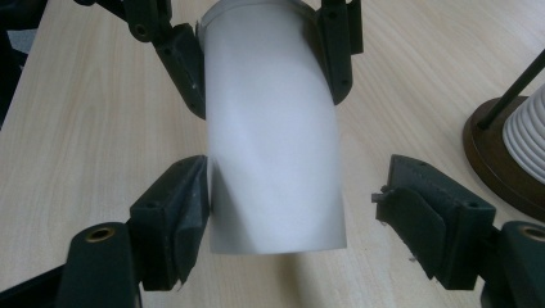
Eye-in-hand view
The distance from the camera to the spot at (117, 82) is 10 inches.
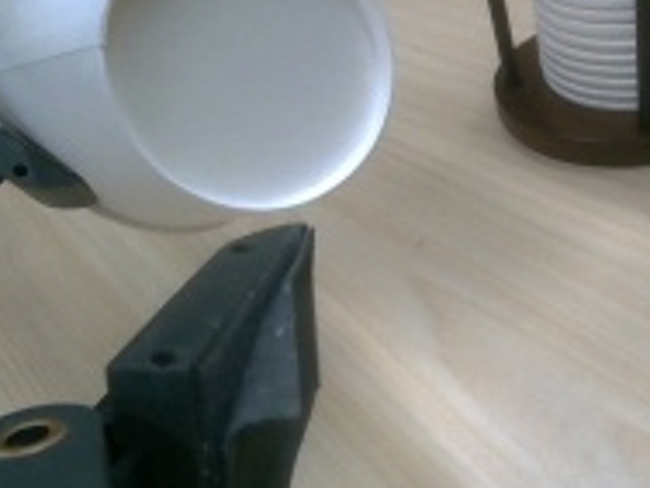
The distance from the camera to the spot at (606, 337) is 8 inches.
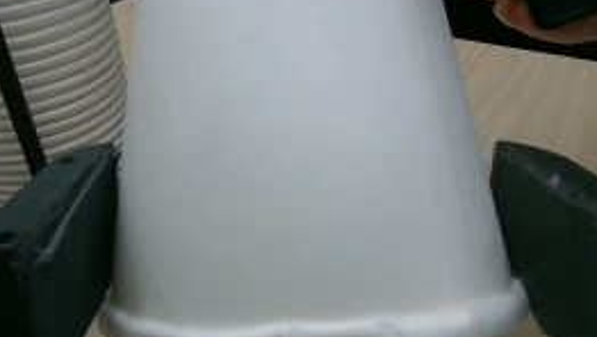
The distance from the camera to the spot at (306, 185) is 3 inches.
